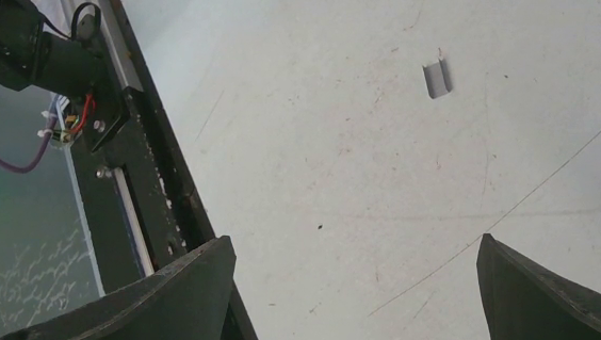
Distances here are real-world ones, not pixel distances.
### So how far is pixel (485,2) from pixel (538,314)? Answer in a sentence.
In the real scene, pixel (485,2) and pixel (538,314) are separated by 27.2 cm, point to point.

### From the camera, how far is pixel (421,11)? Answer in a sentence.
From where the picture was taken, pixel (421,11) is about 34.0 cm away.

### Looking at this photo, what's the depth of pixel (467,84)? Answer in a sentence.
The distance between the lens and pixel (467,84) is 30.3 cm.

### Compute the depth of pixel (338,123) in camera coordinates. Answer in a sentence.
In camera coordinates, pixel (338,123) has a depth of 36.3 cm.

### how far is pixel (421,11) from pixel (338,123) in real life
Answer in a sentence.
The estimated distance from pixel (421,11) to pixel (338,123) is 10.4 cm.

### Is pixel (581,256) in excess of 10 cm from the lens?
Yes.

